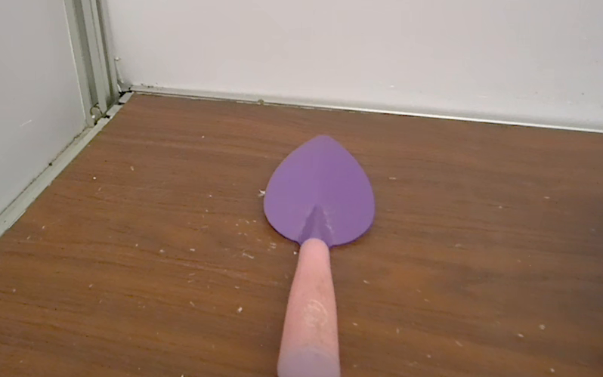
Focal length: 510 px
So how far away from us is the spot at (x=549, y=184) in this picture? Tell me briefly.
Roughly 0.400 metres from the viewpoint.
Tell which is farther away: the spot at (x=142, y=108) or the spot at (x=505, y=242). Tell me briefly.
The spot at (x=142, y=108), I'd say.
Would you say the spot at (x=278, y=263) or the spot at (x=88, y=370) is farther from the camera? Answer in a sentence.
The spot at (x=278, y=263) lies farther out.
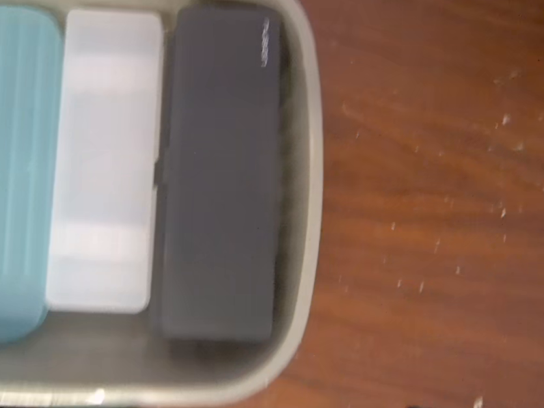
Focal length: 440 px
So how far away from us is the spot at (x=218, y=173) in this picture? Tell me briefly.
Roughly 0.277 metres from the viewpoint.
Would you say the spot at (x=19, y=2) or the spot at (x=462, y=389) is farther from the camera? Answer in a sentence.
The spot at (x=462, y=389) lies farther out.
